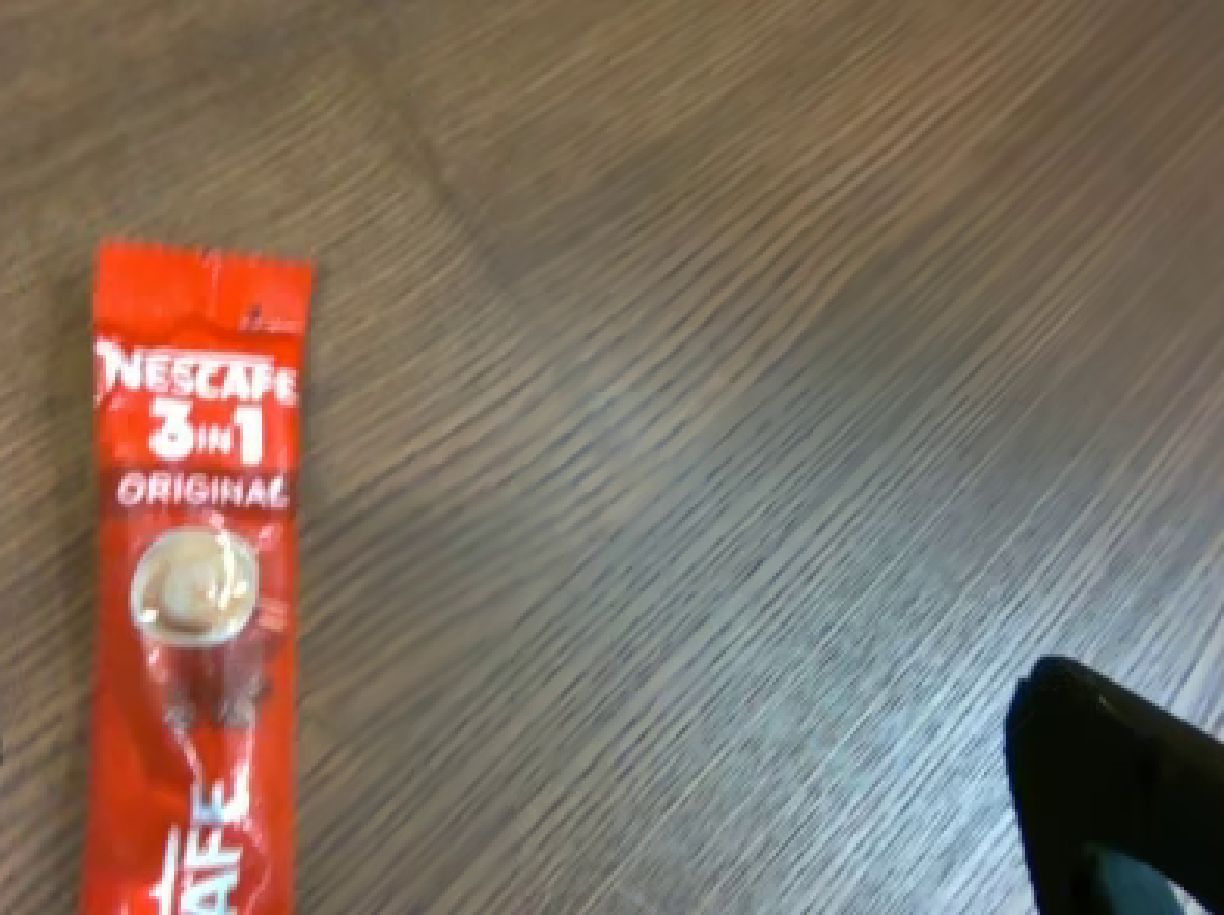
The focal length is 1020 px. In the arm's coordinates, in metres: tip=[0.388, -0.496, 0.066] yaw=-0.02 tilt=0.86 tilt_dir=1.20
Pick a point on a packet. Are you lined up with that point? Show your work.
Packet: at (204, 309)
Spot straight below the gripper: (335, 711)
Gap right in the image: about -0.027 m
Gap up in the image: about 0.059 m
Image right, in the arm's axes = (cos(yaw), sin(yaw)) = (cos(-0.02), sin(-0.02)) = (1.000, -0.020)
Image up, in the arm's axes = (-sin(yaw), cos(yaw)) = (0.020, 1.000)
Move = gap right * image right + gap up * image up = -0.027 * (1.000, -0.020) + 0.059 * (0.020, 1.000) = (-0.026, 0.060) m
Target = tip + move = (0.388, -0.496) + (-0.026, 0.060) = (0.362, -0.436) m
Distance to move = sqrt((-0.026)^2 + 0.060^2) = 0.065 m
Lined up (within 0.02 m)? 0.065 >= 0.02, so no
